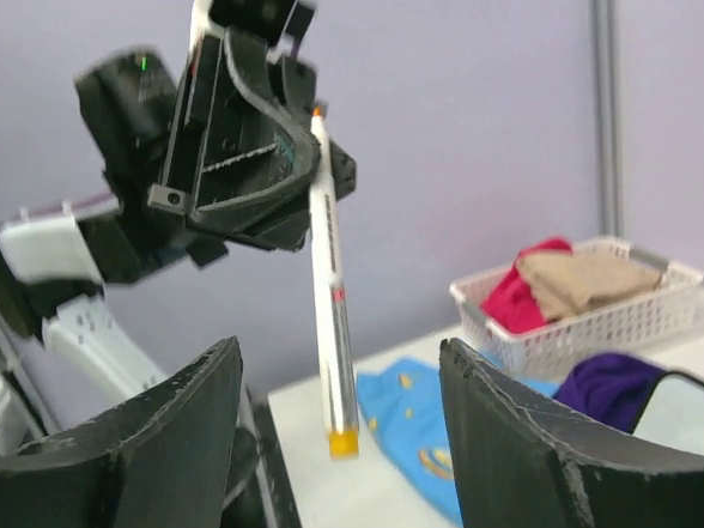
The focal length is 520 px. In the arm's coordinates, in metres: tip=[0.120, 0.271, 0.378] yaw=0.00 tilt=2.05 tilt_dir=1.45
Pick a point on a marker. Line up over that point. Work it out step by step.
Marker: pixel (328, 286)
Going straight down, the gripper lands at: (357, 407)
Offset right in the image ~ -0.002 m
Offset up in the image ~ 0.030 m
Image right, in the arm's axes = (cos(yaw), sin(yaw)) = (cos(0.00), sin(0.00)) = (1.000, 0.000)
Image up, in the arm's axes = (-sin(yaw), cos(yaw)) = (0.000, 1.000)
Move = offset right * image right + offset up * image up = -0.002 * (1.000, 0.000) + 0.030 * (0.000, 1.000) = (-0.002, 0.030) m
Goal = tip + move = (0.120, 0.271) + (-0.002, 0.030) = (0.118, 0.301) m
Distance to move = sqrt((-0.002)**2 + 0.030**2) = 0.030 m
Already lined up (within 0.02 m)? 0.030 >= 0.02, so no
